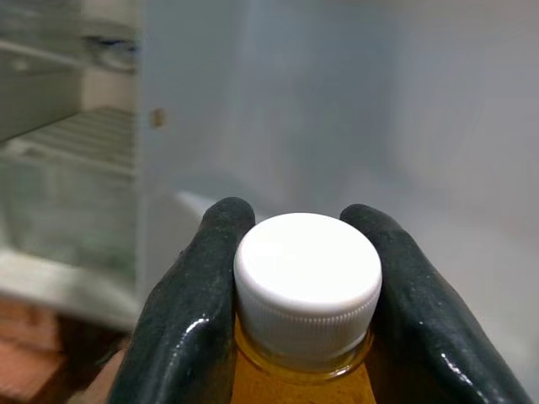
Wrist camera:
Q1. For a two-finger grasp, how wide is the white cap? Report lengths in centimeters. Just the number.
A1. 2.6

